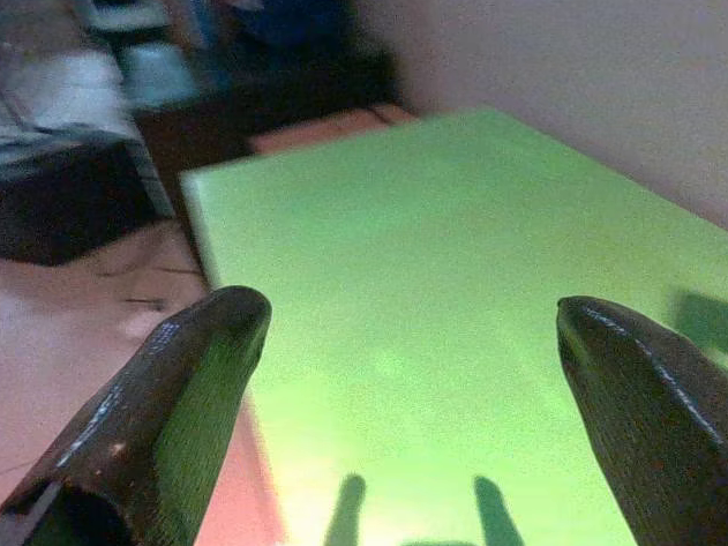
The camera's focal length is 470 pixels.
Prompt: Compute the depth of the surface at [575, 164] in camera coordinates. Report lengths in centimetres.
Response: 54.0

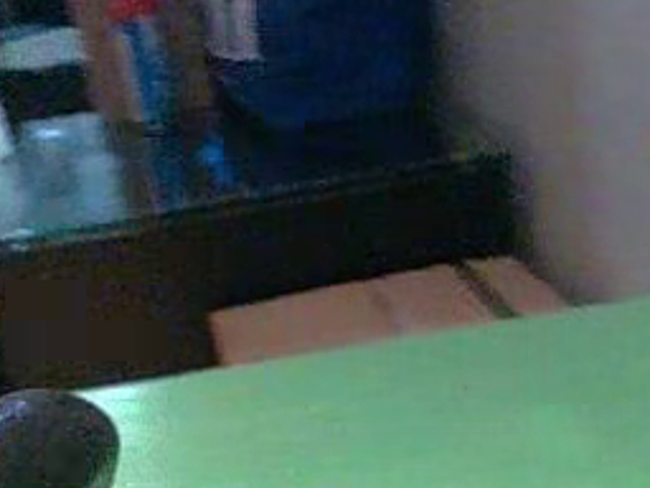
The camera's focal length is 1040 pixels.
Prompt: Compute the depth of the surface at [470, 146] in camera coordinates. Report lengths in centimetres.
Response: 100.1

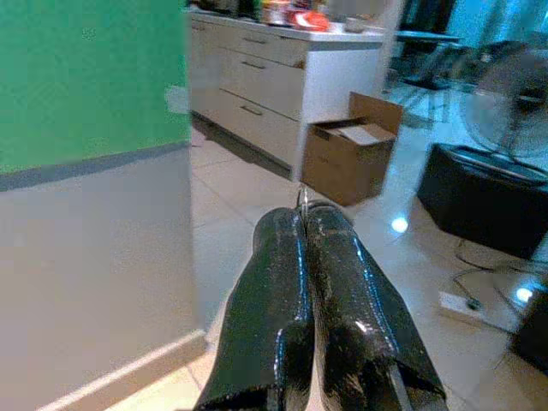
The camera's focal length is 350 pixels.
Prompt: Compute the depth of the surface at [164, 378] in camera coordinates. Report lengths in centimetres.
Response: 85.4

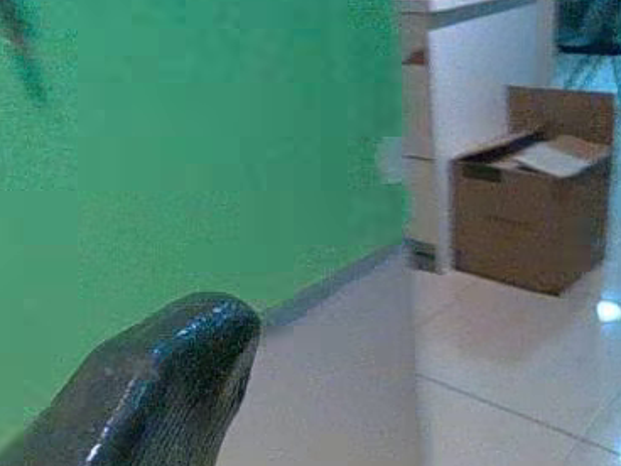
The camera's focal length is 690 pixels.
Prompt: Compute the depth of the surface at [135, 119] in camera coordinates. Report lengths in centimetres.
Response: 42.7

